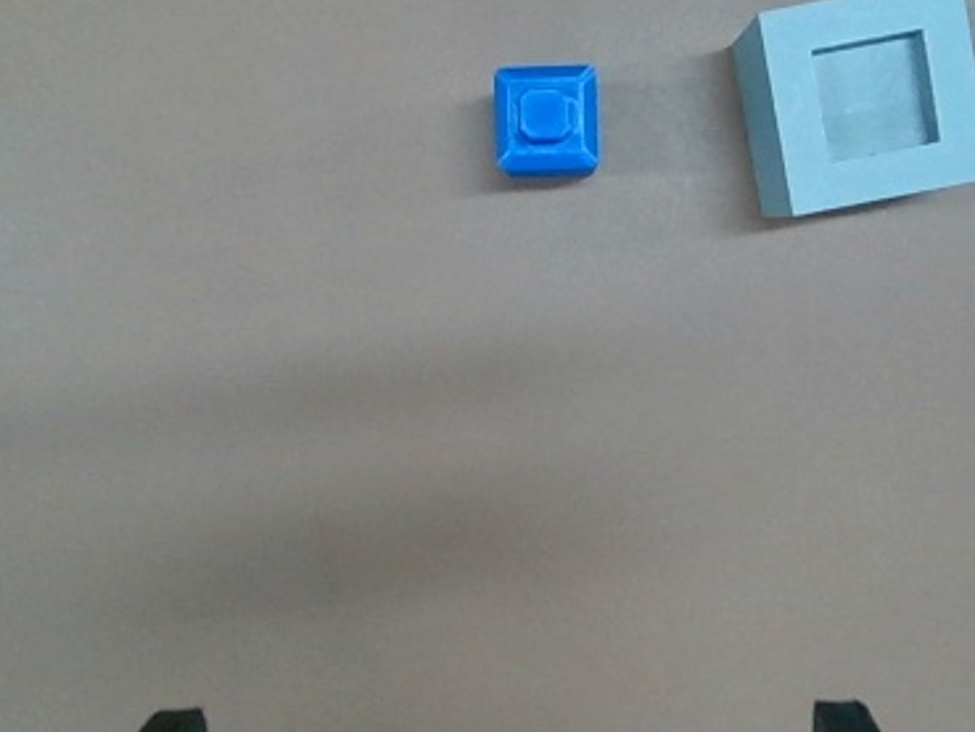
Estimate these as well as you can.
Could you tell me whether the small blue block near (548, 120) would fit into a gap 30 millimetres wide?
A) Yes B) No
B)
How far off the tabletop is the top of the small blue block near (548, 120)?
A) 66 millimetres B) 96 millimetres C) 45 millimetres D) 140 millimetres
A)
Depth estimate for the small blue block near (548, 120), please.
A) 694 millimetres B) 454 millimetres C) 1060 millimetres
B)
